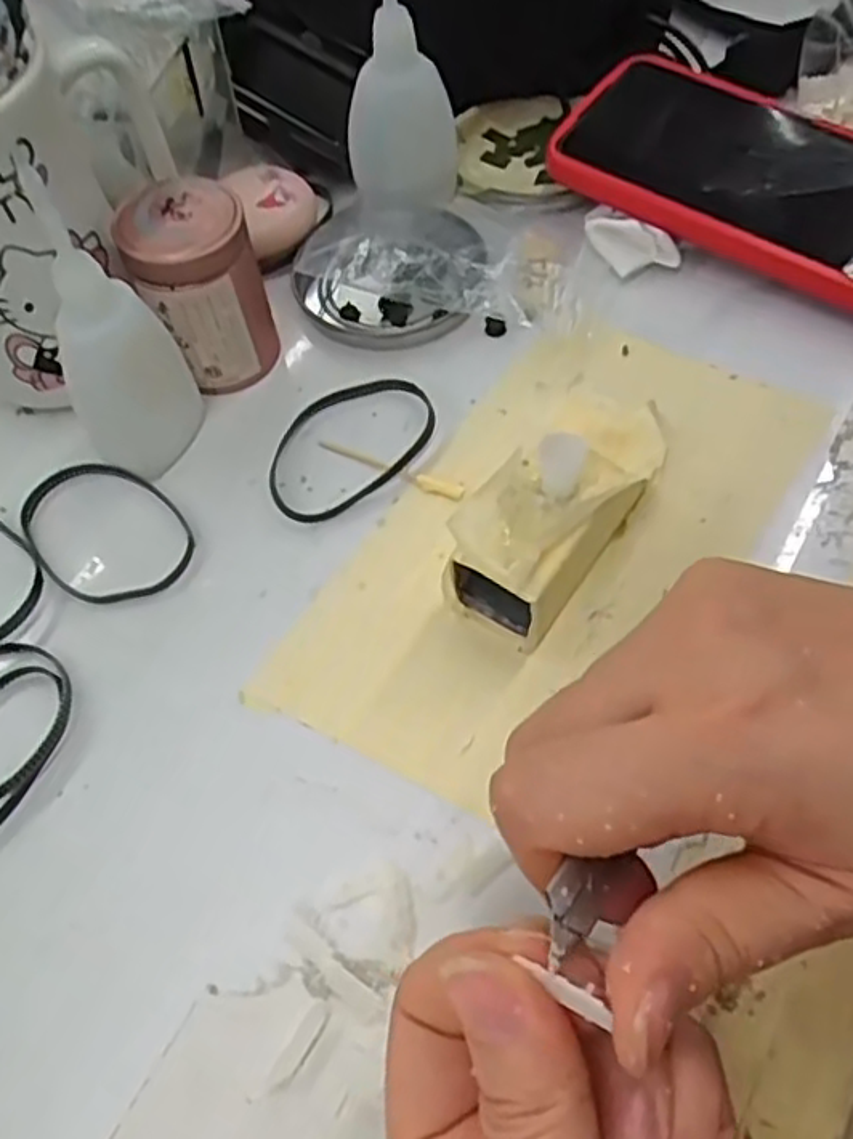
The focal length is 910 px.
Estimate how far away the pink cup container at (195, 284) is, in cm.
33.5
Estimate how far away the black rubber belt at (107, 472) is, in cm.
31.8
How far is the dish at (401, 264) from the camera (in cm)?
37.0
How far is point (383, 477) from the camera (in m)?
0.331
